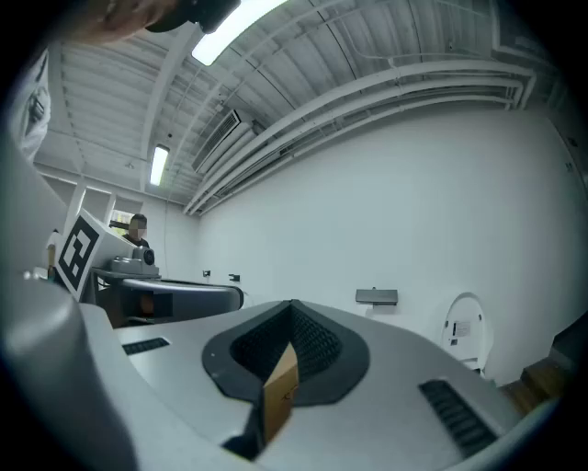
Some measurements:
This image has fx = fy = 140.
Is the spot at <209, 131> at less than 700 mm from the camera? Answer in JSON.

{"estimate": false}

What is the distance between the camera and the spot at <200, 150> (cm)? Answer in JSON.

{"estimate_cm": 156.9}

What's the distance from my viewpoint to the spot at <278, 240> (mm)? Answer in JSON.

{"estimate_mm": 1539}

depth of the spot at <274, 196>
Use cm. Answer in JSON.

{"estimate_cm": 172.9}

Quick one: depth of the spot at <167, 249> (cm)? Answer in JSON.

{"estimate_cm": 272.0}

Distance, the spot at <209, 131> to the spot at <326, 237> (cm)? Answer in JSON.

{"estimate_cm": 202.3}

